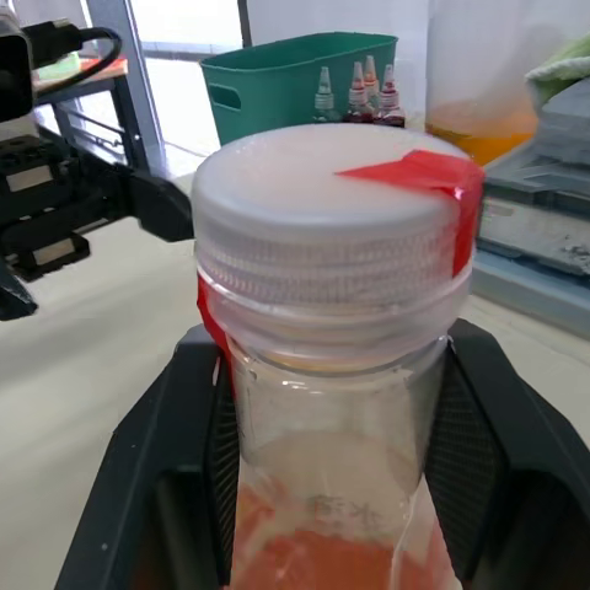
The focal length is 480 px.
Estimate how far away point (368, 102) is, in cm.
57.6
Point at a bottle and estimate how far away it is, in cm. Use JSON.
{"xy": [326, 113], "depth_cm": 58.4}
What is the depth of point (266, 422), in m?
0.074
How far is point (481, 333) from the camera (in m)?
0.075
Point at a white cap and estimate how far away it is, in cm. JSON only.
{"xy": [322, 263], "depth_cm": 5.6}
